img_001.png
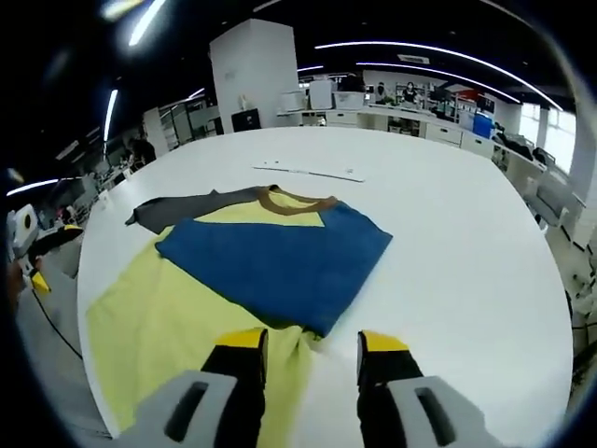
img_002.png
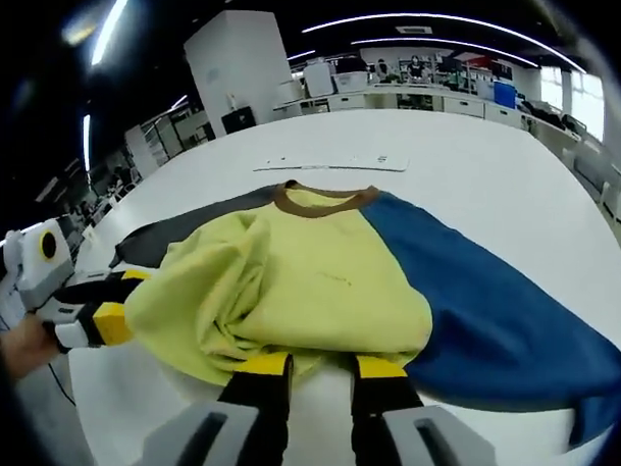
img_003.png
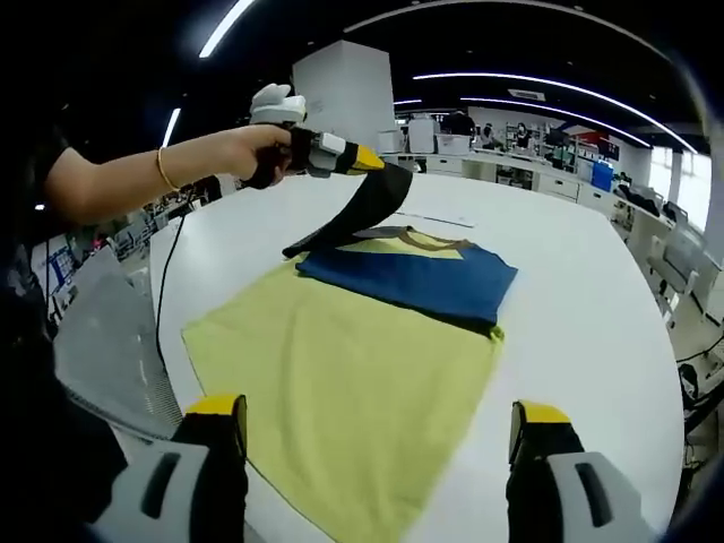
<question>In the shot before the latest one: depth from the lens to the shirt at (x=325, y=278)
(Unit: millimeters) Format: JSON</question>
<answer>{"result_mm": 153}</answer>
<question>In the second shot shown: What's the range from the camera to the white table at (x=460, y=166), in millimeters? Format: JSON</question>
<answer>{"result_mm": 264}</answer>
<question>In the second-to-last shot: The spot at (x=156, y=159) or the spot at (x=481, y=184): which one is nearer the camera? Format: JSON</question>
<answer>{"result": "spot at (x=481, y=184)"}</answer>
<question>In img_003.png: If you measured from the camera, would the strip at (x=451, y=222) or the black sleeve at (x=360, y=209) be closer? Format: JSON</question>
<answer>{"result": "black sleeve"}</answer>
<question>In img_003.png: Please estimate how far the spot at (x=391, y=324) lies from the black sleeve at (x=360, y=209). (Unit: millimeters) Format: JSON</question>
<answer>{"result_mm": 171}</answer>
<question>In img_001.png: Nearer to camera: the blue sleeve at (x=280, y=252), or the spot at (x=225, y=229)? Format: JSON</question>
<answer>{"result": "blue sleeve at (x=280, y=252)"}</answer>
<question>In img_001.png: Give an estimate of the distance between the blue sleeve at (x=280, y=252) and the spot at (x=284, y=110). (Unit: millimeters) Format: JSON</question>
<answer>{"result_mm": 2666}</answer>
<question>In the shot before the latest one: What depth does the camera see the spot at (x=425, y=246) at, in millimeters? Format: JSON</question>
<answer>{"result_mm": 164}</answer>
